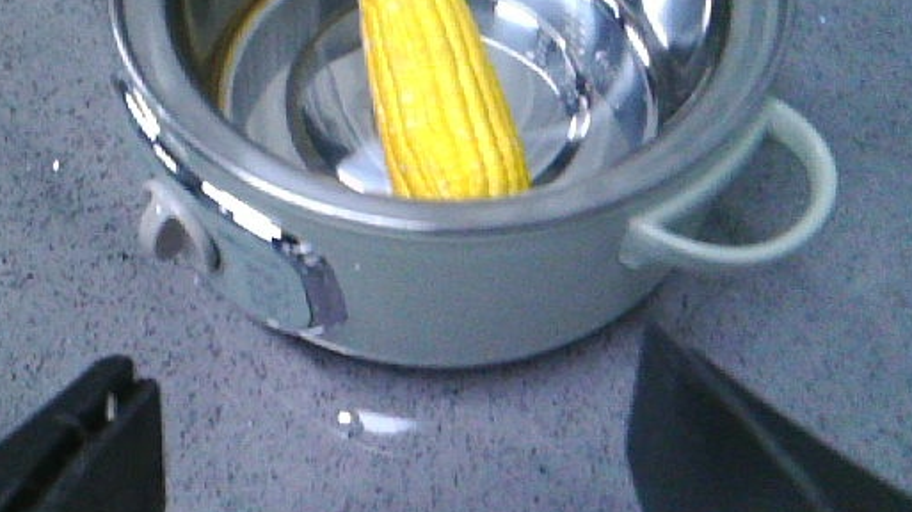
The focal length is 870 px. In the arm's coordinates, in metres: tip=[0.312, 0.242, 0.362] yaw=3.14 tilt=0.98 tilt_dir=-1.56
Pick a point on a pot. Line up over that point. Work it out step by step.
Pot: at (488, 281)
Spot straight below the gripper: below the picture
Error right in the picture ≈ 0.027 m
Error up in the picture ≈ 0.088 m
Picture right, in the arm's axes = (cos(yaw), sin(yaw)) = (cos(3.14), sin(3.14)) = (-1.000, 0.002)
Picture up, in the arm's axes = (-sin(yaw), cos(yaw)) = (-0.002, -1.000)
Move = error right × picture right + error up × picture up = 0.027 × (-1.000, 0.002) + 0.088 × (-0.002, -1.000) = (-0.027, -0.088) m
New position = tip + move = (0.312, 0.242) + (-0.027, -0.088) = (0.285, 0.154) m
Length of the move = √((-0.027)² + (-0.088)²) = 0.092 m
Lined up to begin with (within 0.02 m)? 0.092 ≥ 0.02, so no
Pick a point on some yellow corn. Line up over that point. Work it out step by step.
Yellow corn: at (432, 68)
Spot straight below the gripper: below the picture
Error right in the picture ≈ 0.015 m
Error up in the picture ≈ 0.182 m
Picture right, in the arm's axes = (cos(yaw), sin(yaw)) = (cos(3.14), sin(3.14)) = (-1.000, 0.002)
Picture up, in the arm's axes = (-sin(yaw), cos(yaw)) = (-0.002, -1.000)
Move = error right × picture right + error up × picture up = 0.015 × (-1.000, 0.002) + 0.182 × (-0.002, -1.000) = (-0.015, -0.182) m
New position = tip + move = (0.312, 0.242) + (-0.015, -0.182) = (0.297, 0.060) m
Length of the move = √((-0.015)² + (-0.182)²) = 0.183 m
Lined up to begin with (within 0.02 m)? 0.183 ≥ 0.02, so no
